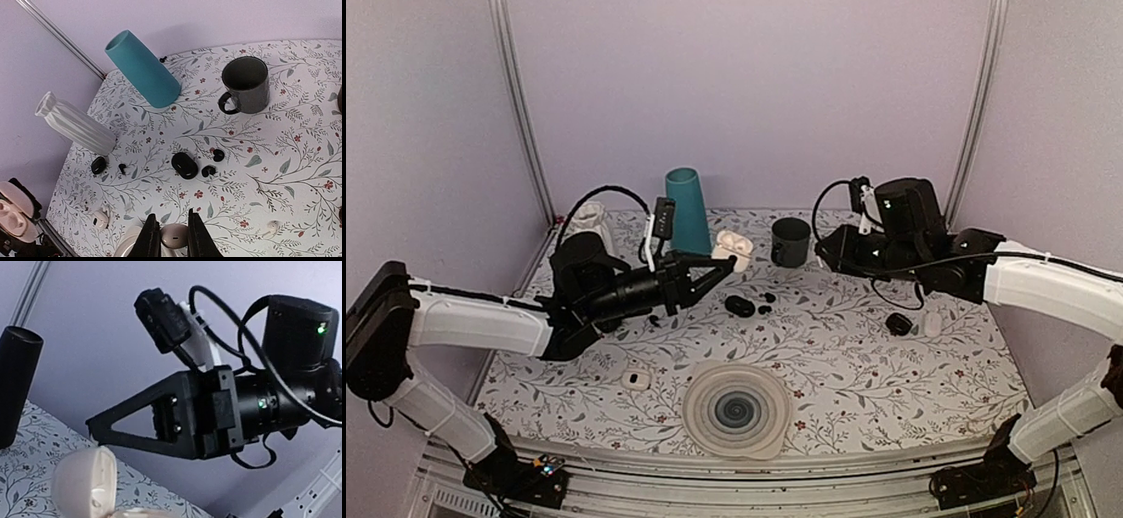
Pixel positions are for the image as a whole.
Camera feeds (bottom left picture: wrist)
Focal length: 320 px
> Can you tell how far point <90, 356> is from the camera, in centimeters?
around 76.0 centimeters
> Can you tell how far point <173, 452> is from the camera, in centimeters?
around 22.9 centimeters
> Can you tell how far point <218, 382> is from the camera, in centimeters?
around 22.4 centimeters
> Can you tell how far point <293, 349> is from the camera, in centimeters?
around 24.7 centimeters
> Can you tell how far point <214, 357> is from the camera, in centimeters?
around 25.3 centimeters
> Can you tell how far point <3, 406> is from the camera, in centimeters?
around 47.4 centimeters
